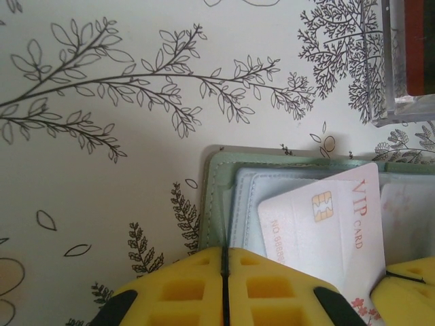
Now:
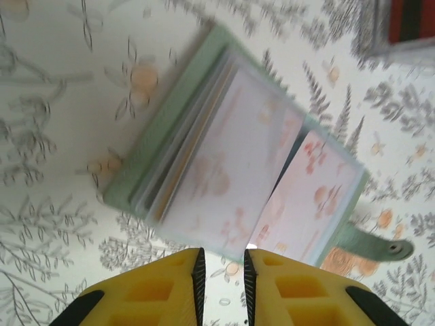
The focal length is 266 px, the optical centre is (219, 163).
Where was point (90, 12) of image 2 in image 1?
out of view
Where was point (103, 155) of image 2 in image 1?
out of view
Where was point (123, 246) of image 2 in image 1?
out of view
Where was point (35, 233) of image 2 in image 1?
out of view
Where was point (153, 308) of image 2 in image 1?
on the gripper
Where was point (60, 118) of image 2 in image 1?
out of view
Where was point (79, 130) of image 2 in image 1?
out of view
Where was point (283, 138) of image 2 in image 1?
hidden
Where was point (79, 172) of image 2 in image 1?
out of view
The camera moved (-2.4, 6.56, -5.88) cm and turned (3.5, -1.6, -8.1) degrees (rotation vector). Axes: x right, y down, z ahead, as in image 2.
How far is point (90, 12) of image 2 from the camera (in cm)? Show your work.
Same point in image 1: out of view, so can't triangulate
Depth ~ 11.2 cm
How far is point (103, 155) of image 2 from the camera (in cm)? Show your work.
Same point in image 1: out of view, so can't triangulate
Depth ~ 12.4 cm
